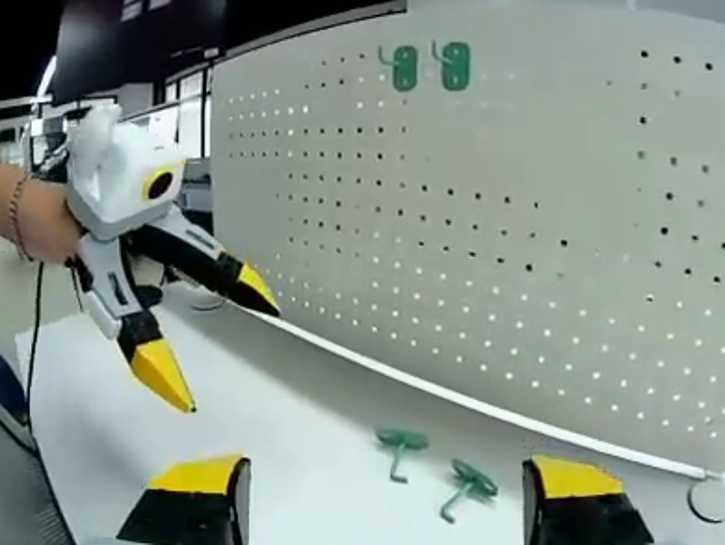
1. Please tell me the depth of the point at column 616, row 218 as seen from the camera. Measure in mm.
246 millimeters.
2. How much farther from the camera is the point at column 196, row 28 than the point at column 116, row 127? Measure in mm.
393 millimeters.
3. How far is the point at column 668, row 229 from where the picture was taken? Measure in mm.
221 millimeters.
